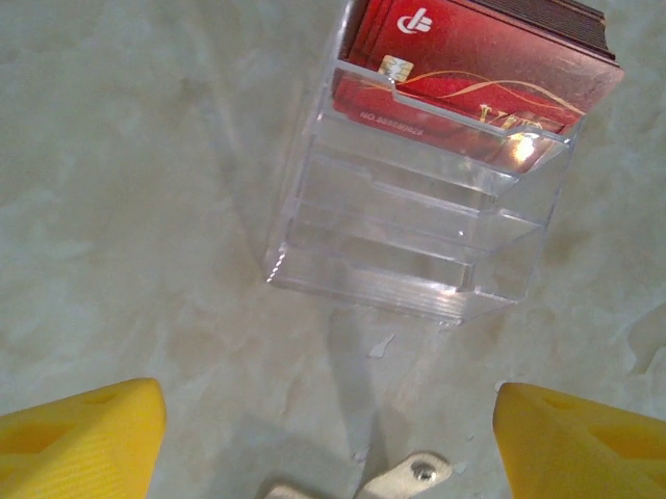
How much farther from the viewer is the spot at [637, 101] than the spot at [16, 243] (centimetres)? Answer: 6.4
Let me know the depth of the credit cards at [469, 63]. In centimetres, please. Answer: 14.3
distance camera the spot at [133, 457]
In centimetres, please. Answer: 8.2
Which sits closer to the camera, the spot at [606, 378] or the spot at [380, 69], in this frame? Answer: spot at [380, 69]
How much distance separates the camera from the spot at [449, 321] (centimetres)? Answer: 21.2
camera to the spot at [591, 230] distance pls
In centimetres, please. Answer: 23.0
how far the spot at [133, 457] from the credit cards at [469, 63]
In centimetres, please. Answer: 15.3
